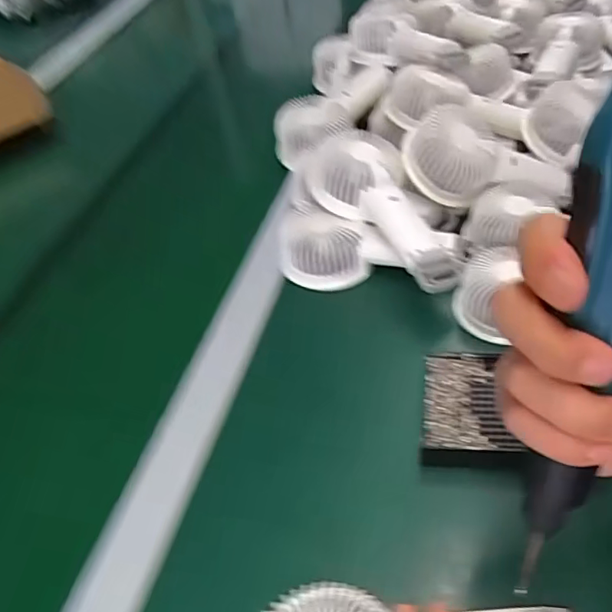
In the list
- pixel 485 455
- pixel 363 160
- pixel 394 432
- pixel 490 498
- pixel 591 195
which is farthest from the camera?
pixel 363 160

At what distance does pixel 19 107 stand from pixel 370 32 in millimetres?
438

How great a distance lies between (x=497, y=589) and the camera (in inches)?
12.78

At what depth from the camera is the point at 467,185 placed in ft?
1.677

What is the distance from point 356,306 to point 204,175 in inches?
16.40

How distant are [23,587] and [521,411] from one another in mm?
492

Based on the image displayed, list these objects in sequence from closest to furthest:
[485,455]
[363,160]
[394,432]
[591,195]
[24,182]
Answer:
[591,195]
[485,455]
[394,432]
[363,160]
[24,182]

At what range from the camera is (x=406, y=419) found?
45.2 centimetres

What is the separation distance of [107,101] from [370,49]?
1.167ft

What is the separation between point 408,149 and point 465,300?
181 mm

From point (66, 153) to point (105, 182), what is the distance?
51 millimetres

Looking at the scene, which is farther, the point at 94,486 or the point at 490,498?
the point at 94,486

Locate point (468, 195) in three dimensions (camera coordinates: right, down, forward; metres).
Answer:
(0.157, -0.104, 0.516)

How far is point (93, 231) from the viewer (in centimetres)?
85.9

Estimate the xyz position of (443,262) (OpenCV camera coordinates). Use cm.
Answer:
(11.9, -3.6, 45.4)

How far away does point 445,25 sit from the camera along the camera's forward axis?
684 millimetres

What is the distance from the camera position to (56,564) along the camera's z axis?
0.502m

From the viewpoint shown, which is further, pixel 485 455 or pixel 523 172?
pixel 523 172

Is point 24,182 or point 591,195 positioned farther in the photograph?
point 24,182

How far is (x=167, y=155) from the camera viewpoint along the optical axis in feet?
2.710

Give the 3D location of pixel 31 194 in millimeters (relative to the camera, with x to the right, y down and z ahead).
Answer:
(-343, -131, 823)

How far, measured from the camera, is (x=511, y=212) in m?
0.482

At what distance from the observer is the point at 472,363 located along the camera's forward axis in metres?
0.395
